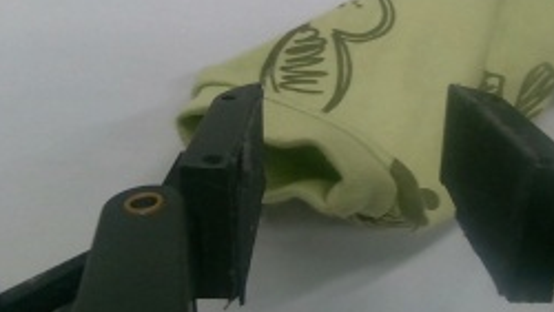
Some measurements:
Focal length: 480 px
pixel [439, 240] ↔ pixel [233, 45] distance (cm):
9.6
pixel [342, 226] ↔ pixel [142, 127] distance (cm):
6.7
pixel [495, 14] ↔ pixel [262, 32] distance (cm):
9.9
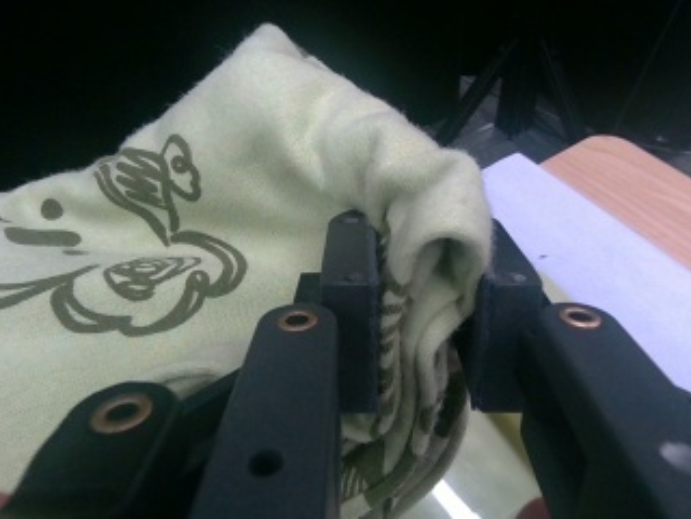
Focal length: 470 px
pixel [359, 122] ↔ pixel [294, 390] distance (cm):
7.7
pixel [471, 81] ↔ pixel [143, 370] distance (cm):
143.4
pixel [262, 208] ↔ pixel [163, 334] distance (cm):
4.5
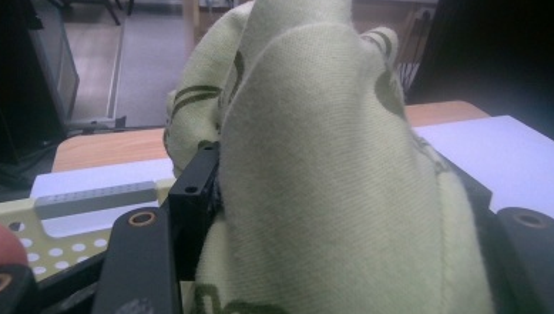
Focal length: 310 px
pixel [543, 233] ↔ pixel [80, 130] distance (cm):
181.8
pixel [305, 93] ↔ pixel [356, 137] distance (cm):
1.3
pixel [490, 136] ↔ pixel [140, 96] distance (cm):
183.1
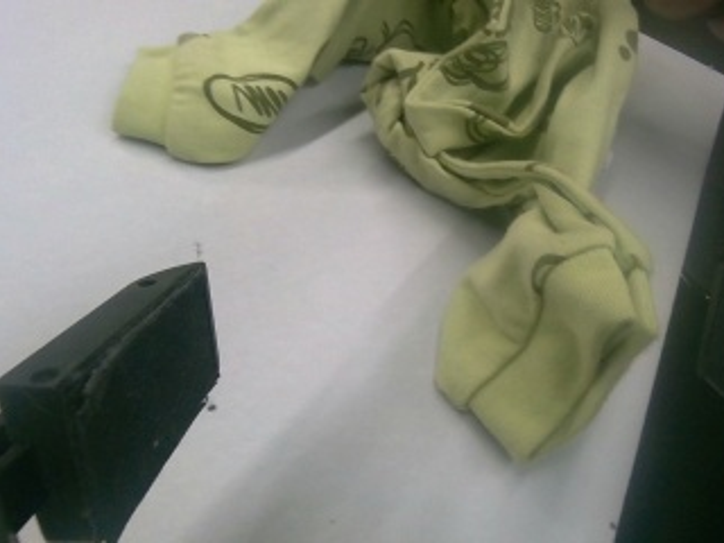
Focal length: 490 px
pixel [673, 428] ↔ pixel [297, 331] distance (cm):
13.4
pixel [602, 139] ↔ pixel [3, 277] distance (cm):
20.0
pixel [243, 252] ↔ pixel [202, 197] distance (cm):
3.0
